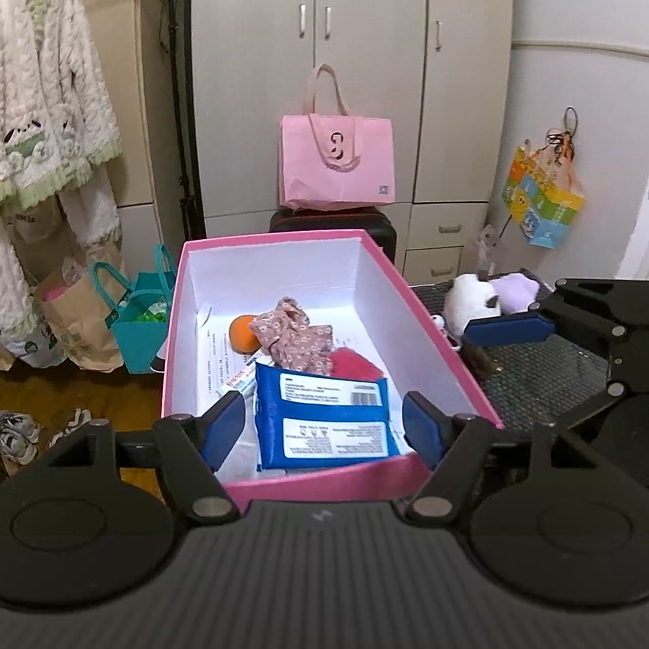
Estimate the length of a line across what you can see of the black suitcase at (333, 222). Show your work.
Real size ≈ 35.0 cm
Opposite edges: (281, 210), (396, 238)
Size in pixels = √((396 - 281)² + (238 - 210)²) = 118 px
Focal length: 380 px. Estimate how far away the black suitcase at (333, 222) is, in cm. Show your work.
Distance from the camera = focal length · real size / size in pixels = 380 · 35.0 / 118 = 112.7 cm
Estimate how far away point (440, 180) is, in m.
1.21
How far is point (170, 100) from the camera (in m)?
1.09
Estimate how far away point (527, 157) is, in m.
0.93
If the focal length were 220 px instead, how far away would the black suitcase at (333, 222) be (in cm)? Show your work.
Distance from the camera = focal length · real size / size in pixels = 220 · 35.0 / 118 = 65.3 cm
